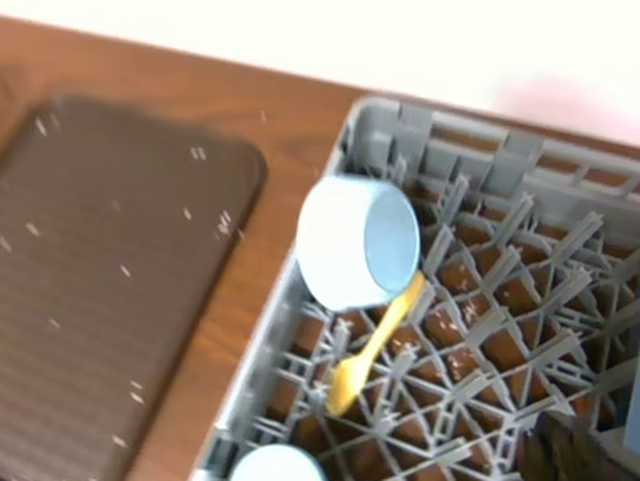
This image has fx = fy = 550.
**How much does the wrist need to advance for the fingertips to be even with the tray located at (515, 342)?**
13.1 in or so.

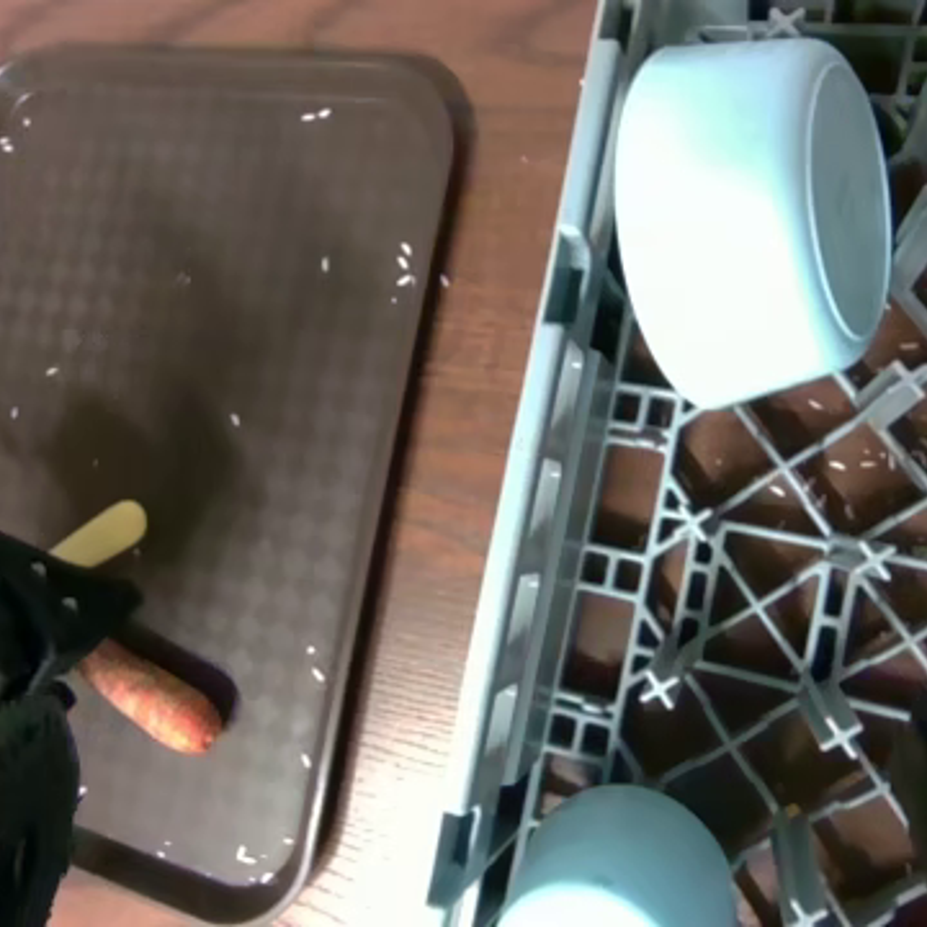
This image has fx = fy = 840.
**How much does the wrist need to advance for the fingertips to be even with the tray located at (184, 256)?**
14.1 in or so.

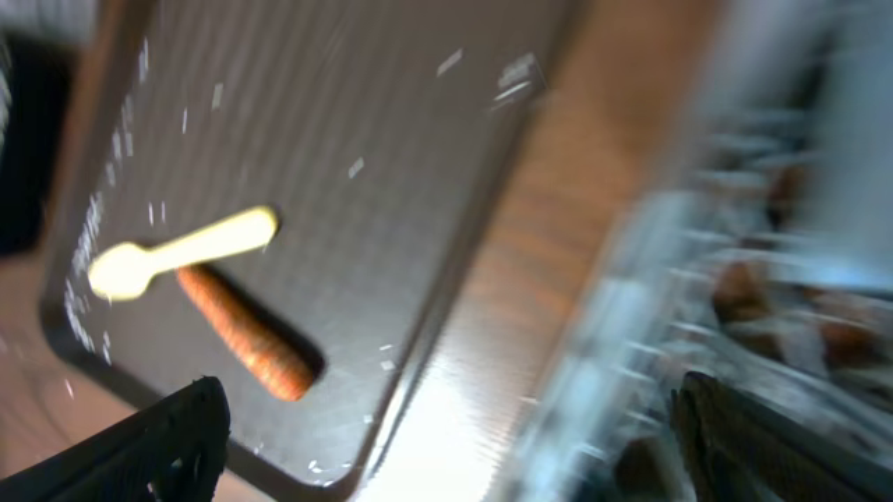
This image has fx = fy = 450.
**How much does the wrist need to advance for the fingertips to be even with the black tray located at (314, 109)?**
9.3 in or so.

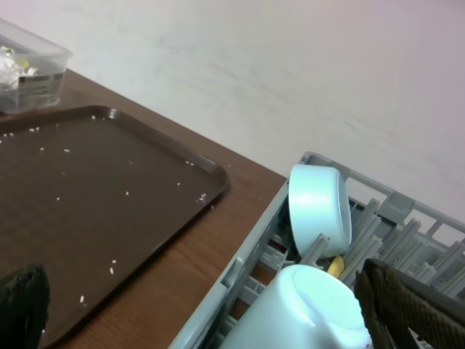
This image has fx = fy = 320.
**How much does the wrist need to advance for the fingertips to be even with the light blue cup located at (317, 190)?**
9.0 in or so.

